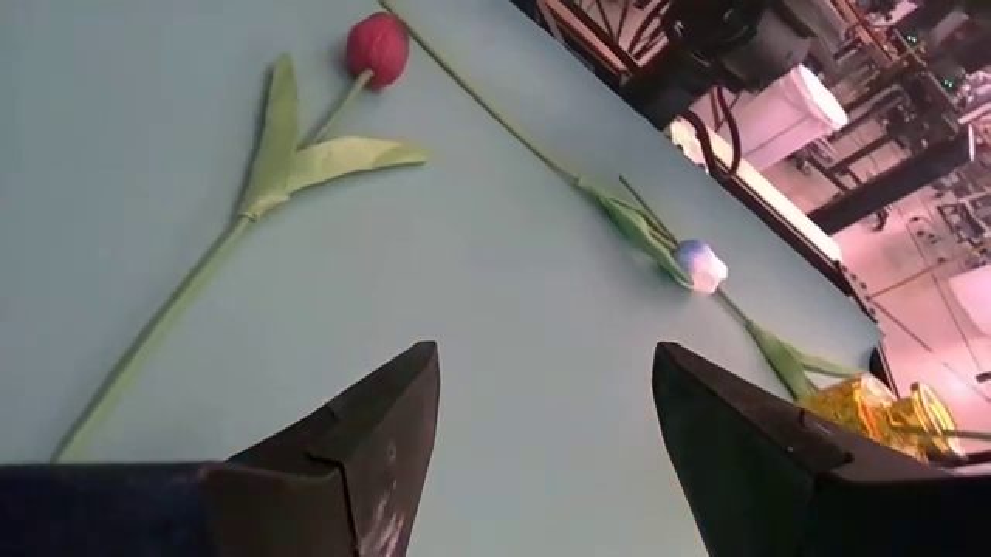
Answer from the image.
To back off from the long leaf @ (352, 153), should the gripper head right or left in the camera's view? right
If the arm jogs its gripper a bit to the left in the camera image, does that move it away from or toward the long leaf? toward
